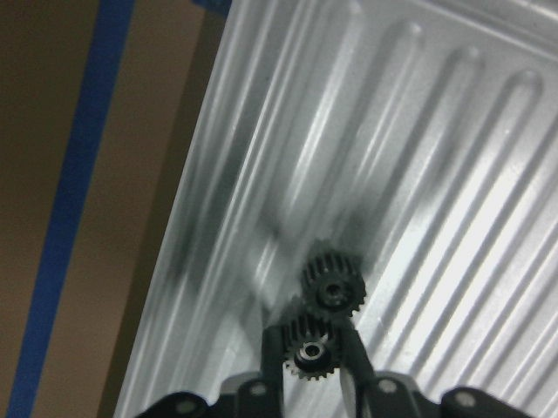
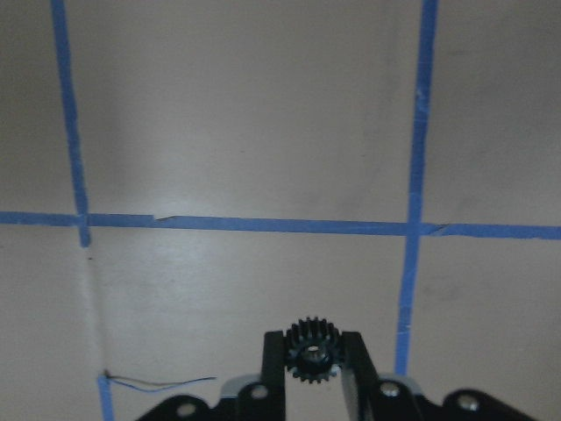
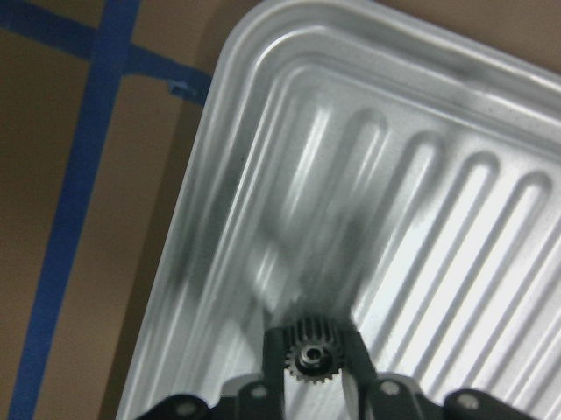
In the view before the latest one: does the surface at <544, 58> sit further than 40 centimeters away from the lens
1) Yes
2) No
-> 2
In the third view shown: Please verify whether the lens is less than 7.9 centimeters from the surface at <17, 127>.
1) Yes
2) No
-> 2
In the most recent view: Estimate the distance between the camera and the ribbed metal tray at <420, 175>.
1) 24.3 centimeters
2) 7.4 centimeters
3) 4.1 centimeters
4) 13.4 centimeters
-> 4
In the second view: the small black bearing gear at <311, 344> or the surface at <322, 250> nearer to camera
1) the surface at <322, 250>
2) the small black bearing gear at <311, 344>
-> 2
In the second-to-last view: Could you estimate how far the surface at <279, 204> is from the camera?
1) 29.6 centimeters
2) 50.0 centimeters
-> 1
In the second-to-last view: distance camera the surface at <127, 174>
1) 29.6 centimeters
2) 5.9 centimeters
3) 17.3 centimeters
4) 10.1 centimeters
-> 1
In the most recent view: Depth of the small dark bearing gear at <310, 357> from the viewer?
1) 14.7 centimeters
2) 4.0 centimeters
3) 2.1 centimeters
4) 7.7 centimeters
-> 1
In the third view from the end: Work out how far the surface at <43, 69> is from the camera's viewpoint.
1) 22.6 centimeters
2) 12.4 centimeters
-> 2
